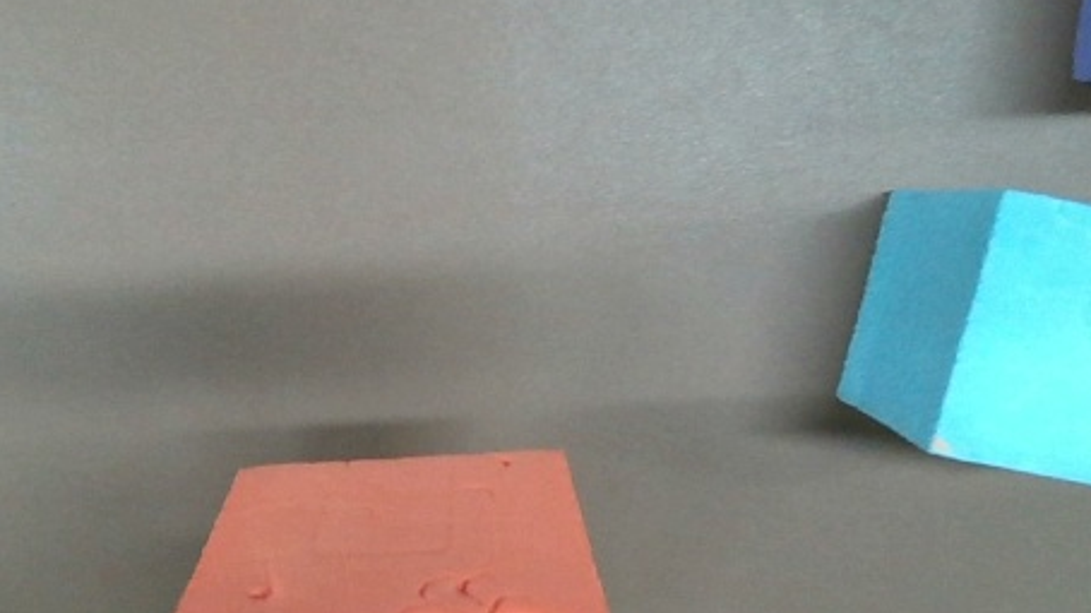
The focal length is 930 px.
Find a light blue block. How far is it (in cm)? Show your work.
Pixel: (1041, 332)
Edge pixels: (1022, 469), (1075, 202)
Apparent size = √((1075 - 1022)² + (469 - 202)²) = 272 px
Physical size ≈ 5.7 cm
Depth = focal length · physical size / apparent size = 930 · 5.7 / 272 = 19.5 cm
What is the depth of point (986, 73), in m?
0.24
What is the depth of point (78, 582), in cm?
28.0
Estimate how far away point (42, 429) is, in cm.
27.2
